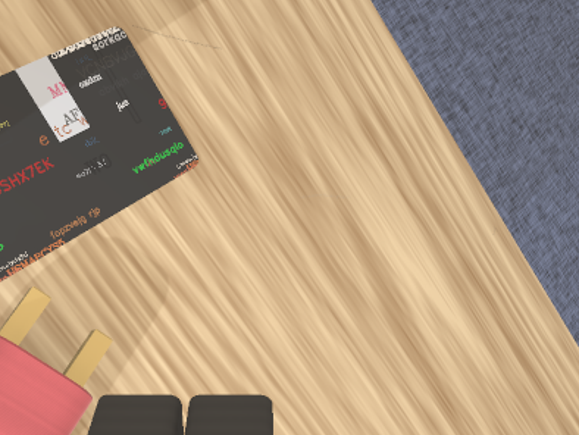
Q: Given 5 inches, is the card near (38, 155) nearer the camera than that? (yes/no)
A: no
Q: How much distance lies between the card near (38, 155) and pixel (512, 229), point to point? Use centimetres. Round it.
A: Best guess: 151 centimetres.
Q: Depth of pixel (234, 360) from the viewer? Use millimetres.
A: Maybe 241 millimetres.
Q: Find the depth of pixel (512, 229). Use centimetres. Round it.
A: It's roughly 161 centimetres from the lens.
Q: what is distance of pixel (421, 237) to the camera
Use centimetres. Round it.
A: I'd say 30 centimetres.
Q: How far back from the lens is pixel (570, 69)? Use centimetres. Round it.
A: Roughly 182 centimetres.
